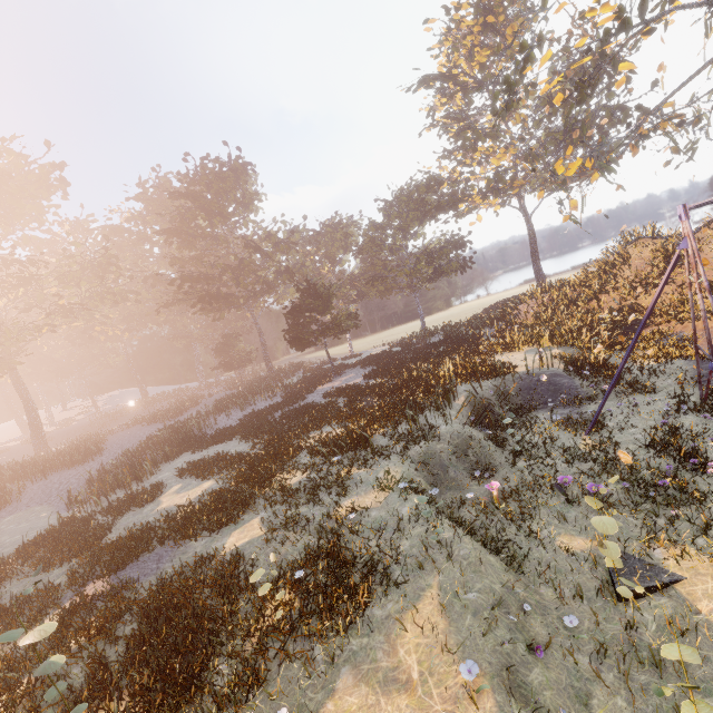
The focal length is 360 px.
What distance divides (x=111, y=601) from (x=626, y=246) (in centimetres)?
3121

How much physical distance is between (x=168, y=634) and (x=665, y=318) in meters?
24.8

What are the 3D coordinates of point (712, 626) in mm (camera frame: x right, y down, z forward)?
(5468, 4150, 5477)

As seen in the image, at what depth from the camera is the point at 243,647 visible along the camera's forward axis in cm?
665

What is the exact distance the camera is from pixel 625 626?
5.75 meters

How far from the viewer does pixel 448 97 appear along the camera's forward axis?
38.4 meters

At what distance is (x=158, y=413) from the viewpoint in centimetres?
4300

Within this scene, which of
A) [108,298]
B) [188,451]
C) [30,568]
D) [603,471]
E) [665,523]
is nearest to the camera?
[665,523]

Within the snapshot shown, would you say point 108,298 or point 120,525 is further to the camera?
point 108,298

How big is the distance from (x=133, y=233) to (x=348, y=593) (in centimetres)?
6161

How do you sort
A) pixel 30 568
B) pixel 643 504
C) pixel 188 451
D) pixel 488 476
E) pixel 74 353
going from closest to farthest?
pixel 643 504
pixel 488 476
pixel 30 568
pixel 188 451
pixel 74 353

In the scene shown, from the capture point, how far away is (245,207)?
4184cm

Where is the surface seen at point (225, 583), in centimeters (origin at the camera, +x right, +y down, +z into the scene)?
(-303, 525, 826)

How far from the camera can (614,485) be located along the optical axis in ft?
30.0

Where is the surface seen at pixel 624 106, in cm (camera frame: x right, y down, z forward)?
(2473, -2309, 3291)

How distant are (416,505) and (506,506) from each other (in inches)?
110

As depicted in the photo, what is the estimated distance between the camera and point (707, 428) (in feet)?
33.3

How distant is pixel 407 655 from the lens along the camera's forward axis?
216 inches

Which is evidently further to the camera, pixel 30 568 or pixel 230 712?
pixel 30 568

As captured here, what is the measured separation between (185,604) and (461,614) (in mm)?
6121

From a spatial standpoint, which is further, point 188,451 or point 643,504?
point 188,451

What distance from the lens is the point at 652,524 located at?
7629 millimetres

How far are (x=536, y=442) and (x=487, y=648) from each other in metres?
8.12
